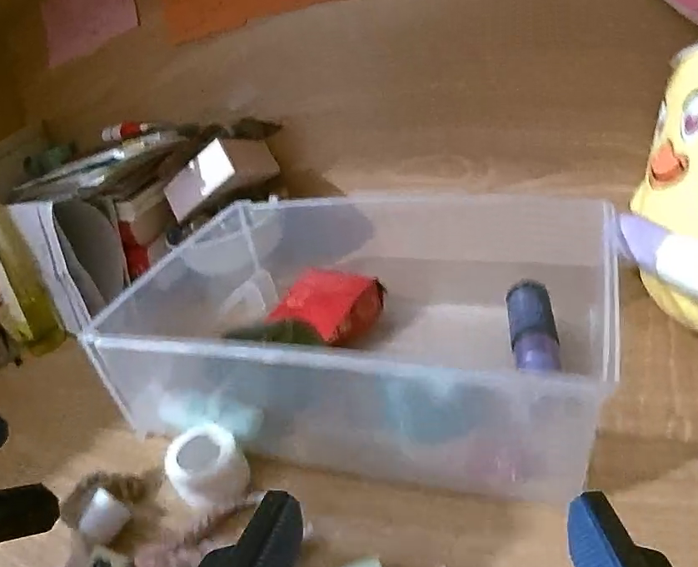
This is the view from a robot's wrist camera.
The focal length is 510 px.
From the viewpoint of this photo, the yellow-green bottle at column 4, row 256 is 38.9 cm away.
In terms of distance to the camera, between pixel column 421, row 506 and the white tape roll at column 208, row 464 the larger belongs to the white tape roll at column 208, row 464.
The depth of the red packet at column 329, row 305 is 31.6 cm.
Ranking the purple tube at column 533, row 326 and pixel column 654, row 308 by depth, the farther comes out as pixel column 654, row 308.
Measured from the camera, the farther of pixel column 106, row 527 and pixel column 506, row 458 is pixel column 106, row 527.
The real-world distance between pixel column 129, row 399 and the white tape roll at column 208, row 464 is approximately 6.9 cm.
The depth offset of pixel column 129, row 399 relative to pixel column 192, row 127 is -18.9 cm.
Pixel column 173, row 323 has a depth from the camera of 31.2 cm.
